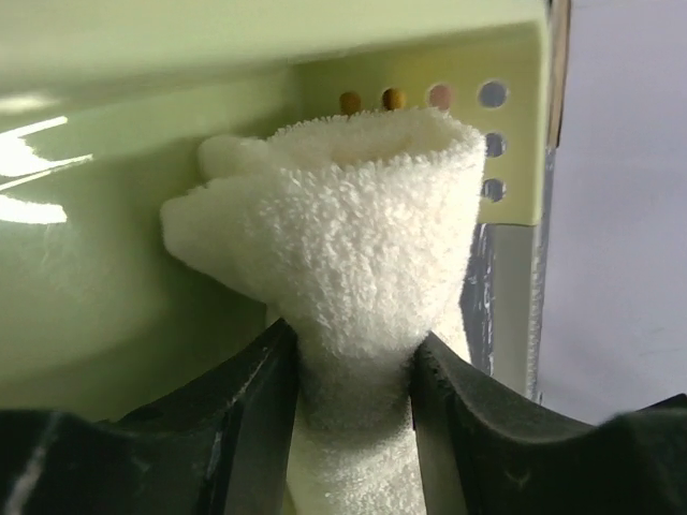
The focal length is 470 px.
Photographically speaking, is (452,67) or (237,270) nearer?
(237,270)

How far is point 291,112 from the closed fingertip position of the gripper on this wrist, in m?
0.07

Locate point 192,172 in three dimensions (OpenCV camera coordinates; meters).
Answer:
(-0.041, -0.023, 0.127)

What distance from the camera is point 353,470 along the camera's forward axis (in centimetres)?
12.7

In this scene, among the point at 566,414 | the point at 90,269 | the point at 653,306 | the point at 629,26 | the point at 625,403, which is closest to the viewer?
the point at 90,269

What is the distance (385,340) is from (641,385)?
0.98 meters

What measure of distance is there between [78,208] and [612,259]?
2.988 feet

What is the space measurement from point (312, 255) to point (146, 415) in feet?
0.15

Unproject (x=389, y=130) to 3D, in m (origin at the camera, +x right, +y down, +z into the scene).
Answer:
(0.013, -0.035, 0.128)

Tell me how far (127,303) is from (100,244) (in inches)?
0.63

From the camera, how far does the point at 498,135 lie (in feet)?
0.45

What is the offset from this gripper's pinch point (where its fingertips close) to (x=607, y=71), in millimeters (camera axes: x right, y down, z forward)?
(434, -328, 602)

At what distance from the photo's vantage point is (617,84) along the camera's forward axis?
74.9 centimetres

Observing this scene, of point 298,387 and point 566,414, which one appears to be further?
point 566,414

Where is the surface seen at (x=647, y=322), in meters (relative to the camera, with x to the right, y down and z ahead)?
(0.561, 0.120, 0.831)

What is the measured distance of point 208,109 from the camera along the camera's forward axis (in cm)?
13.0

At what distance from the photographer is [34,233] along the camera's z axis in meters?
0.10

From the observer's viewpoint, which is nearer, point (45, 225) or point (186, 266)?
point (45, 225)

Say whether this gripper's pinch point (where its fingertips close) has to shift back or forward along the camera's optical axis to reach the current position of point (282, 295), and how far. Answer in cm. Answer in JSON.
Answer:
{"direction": "back", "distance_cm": 4.2}

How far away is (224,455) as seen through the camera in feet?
0.21

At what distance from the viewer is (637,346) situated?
85.3cm

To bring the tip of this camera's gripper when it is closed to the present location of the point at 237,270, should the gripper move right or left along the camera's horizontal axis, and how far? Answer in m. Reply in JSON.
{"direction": "left", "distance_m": 0.027}

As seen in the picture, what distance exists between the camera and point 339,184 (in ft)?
0.33

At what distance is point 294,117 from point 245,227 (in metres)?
0.07

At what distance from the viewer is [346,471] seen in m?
0.13

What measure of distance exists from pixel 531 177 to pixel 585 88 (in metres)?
0.77

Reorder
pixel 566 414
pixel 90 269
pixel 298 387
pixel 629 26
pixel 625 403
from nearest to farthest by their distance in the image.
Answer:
pixel 90 269 < pixel 298 387 < pixel 629 26 < pixel 625 403 < pixel 566 414
